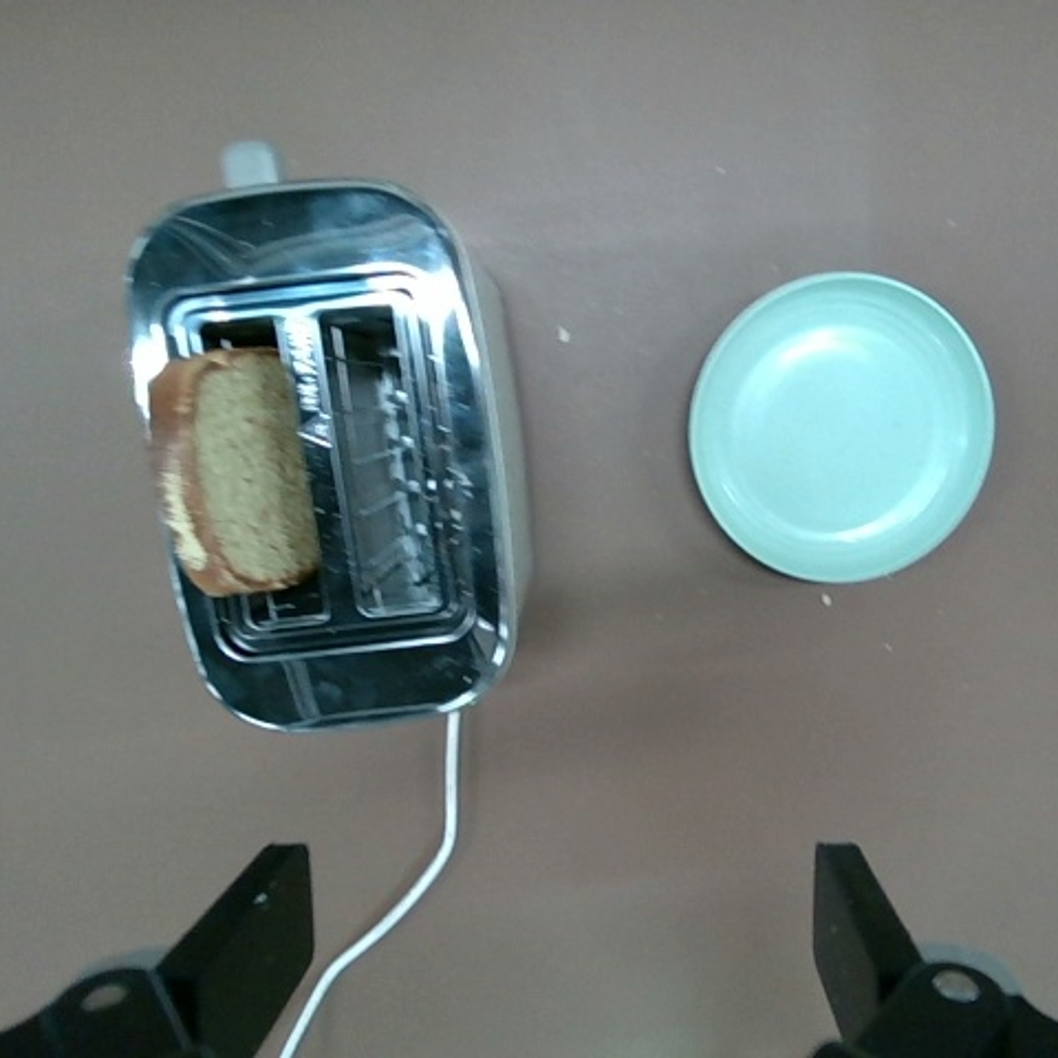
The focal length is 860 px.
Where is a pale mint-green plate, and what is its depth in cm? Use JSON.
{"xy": [845, 426], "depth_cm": 57.0}
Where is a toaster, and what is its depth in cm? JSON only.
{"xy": [470, 441], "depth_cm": 38.5}
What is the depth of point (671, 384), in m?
0.566
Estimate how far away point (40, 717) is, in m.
0.582
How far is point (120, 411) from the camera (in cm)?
55.0
